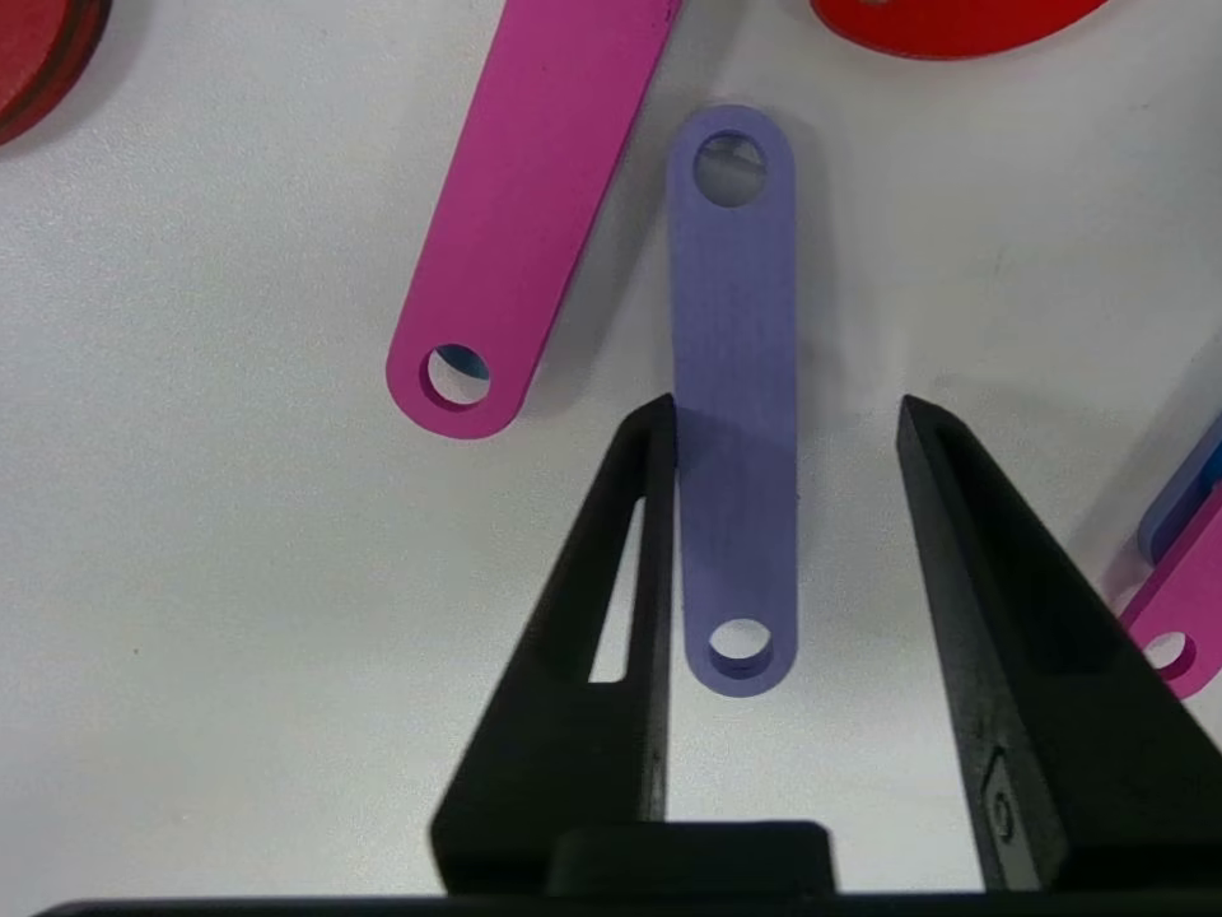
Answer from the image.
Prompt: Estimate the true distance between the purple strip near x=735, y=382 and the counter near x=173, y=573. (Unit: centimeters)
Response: 9.8 cm

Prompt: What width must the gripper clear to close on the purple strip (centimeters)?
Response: 1.8 cm

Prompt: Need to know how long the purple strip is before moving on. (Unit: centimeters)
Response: 8.7 cm

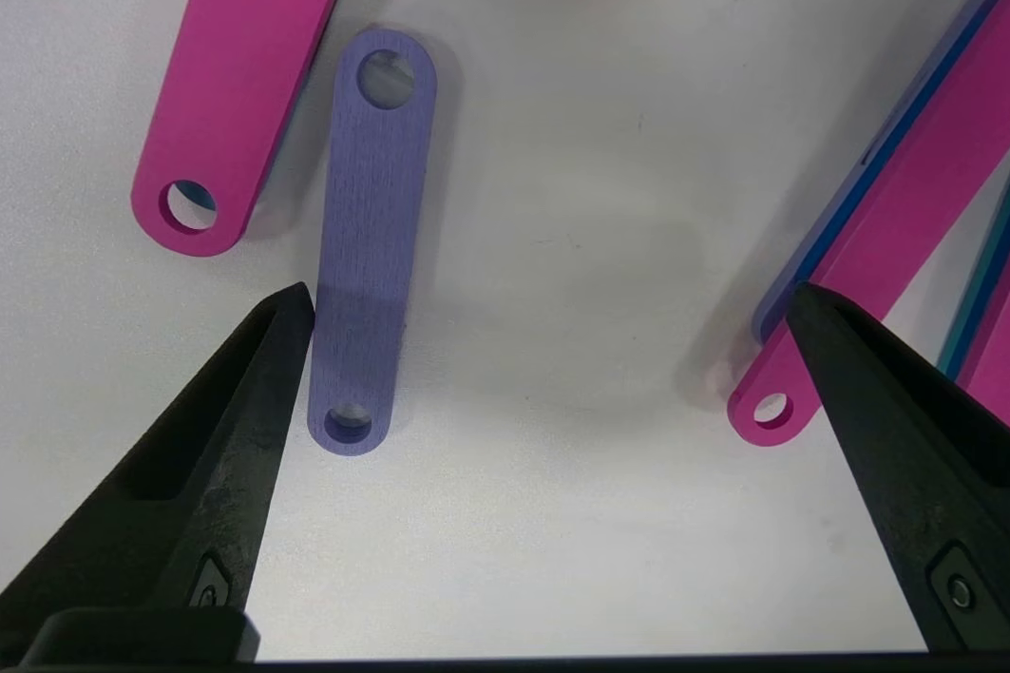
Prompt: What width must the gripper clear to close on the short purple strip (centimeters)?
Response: 1.8 cm

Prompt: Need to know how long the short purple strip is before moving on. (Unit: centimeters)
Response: 8.7 cm

